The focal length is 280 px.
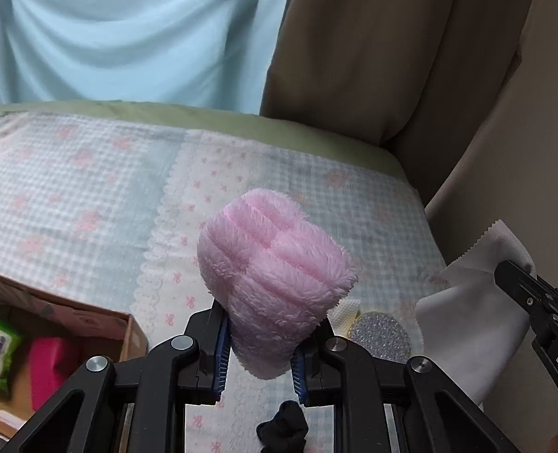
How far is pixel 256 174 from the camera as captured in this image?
520 mm

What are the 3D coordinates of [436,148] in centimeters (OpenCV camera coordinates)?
(43.3, -20.8, 66.8)

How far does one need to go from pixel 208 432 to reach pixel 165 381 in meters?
0.28

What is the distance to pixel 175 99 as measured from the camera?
83.3 cm

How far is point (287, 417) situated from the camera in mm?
262

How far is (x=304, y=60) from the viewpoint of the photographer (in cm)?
56.3

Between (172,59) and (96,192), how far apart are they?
21.65 inches

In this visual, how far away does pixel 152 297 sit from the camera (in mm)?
340

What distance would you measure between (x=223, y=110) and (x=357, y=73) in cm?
33.8

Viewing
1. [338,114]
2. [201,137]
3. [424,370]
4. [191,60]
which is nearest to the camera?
[424,370]

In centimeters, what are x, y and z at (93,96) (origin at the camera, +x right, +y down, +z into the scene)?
(-65.2, -46.1, 76.7)

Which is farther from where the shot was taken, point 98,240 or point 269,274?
point 98,240

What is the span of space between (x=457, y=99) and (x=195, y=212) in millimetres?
666

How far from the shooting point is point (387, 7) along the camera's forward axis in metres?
0.42

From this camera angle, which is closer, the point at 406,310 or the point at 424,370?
the point at 424,370

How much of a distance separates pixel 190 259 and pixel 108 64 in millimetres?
773

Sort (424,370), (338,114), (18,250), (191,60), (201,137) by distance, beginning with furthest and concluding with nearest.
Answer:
1. (191,60)
2. (338,114)
3. (201,137)
4. (18,250)
5. (424,370)

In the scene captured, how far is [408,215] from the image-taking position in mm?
550

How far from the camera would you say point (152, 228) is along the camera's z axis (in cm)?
40.2

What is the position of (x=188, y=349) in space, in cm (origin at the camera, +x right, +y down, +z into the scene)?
(-2.6, 3.6, 7.4)

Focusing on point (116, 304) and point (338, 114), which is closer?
point (116, 304)

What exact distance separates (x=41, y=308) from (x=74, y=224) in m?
0.17

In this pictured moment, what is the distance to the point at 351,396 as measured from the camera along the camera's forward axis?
0.195 feet
